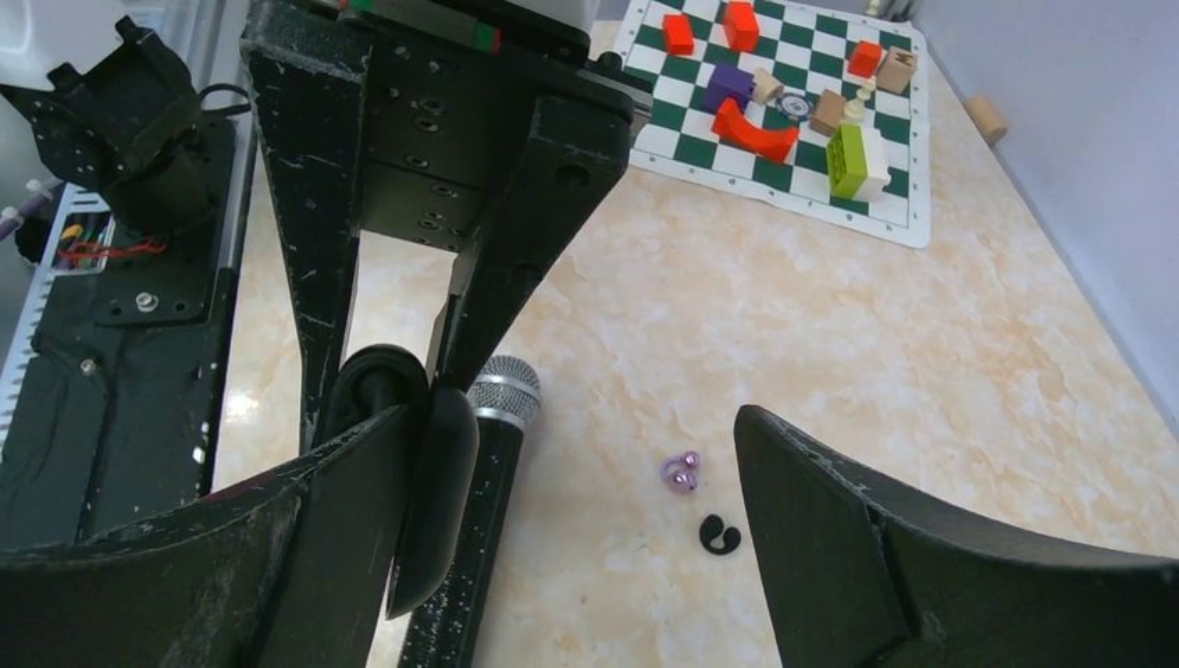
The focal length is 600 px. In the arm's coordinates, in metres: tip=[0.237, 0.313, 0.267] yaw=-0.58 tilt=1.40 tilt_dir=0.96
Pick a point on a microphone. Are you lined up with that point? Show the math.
Microphone: at (505, 388)
Going straight down, the gripper lands at: (522, 582)
Offset right in the image ≈ -0.019 m
Offset up in the image ≈ 0.105 m
Image right, in the arm's axes = (cos(yaw), sin(yaw)) = (cos(-0.58), sin(-0.58)) = (0.836, -0.548)
Image up, in the arm's axes = (-sin(yaw), cos(yaw)) = (0.548, 0.836)
Move = offset right × image right + offset up × image up = -0.019 × (0.836, -0.548) + 0.105 × (0.548, 0.836) = (0.042, 0.098) m
Target = tip + move = (0.237, 0.313) + (0.042, 0.098) = (0.279, 0.411) m
Distance to move = √(0.042² + 0.098²) = 0.107 m
Lined up (within 0.02 m)? 0.107 ≥ 0.02, so no
